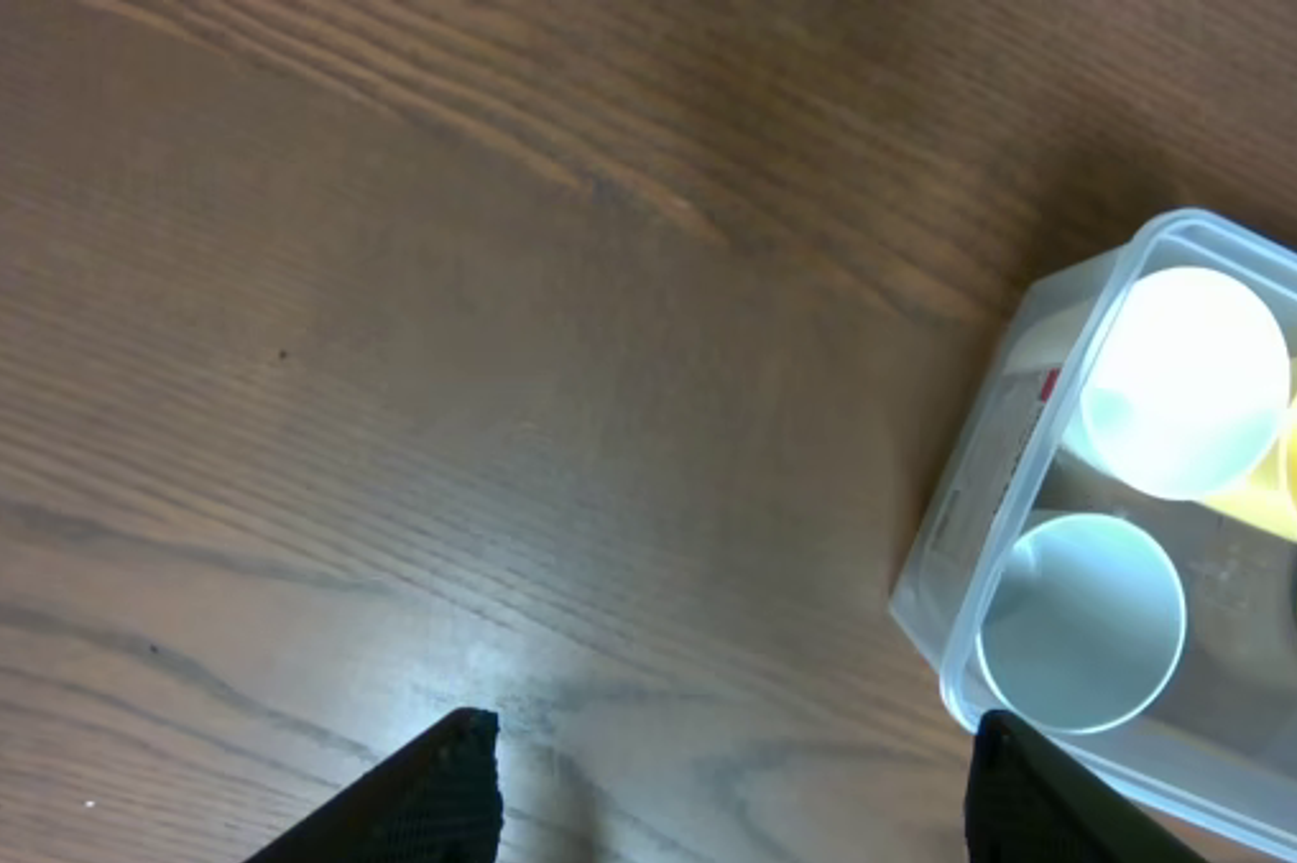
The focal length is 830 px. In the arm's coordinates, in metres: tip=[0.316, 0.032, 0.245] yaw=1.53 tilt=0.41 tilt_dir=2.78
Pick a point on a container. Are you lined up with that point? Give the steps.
Container: at (1252, 754)
Spot straight below the gripper: (635, 498)
Gap right in the picture ≈ 0.294 m
Gap up in the picture ≈ -0.126 m
Picture right, in the arm's axes = (cos(yaw), sin(yaw)) = (cos(1.53), sin(1.53)) = (0.041, 0.999)
Picture up, in the arm's axes = (-sin(yaw), cos(yaw)) = (-0.999, 0.041)
Move = gap right * picture right + gap up * picture up = 0.294 * (0.041, 0.999) + (-0.126) * (-0.999, 0.041) = (0.138, 0.289) m
Target = tip + move = (0.316, 0.032) + (0.138, 0.289) = (0.454, 0.321) m
Length of the move = sqrt(0.138^2 + 0.289^2) = 0.320 m
Lined up (within 0.02 m)? 0.320 >= 0.02, so no
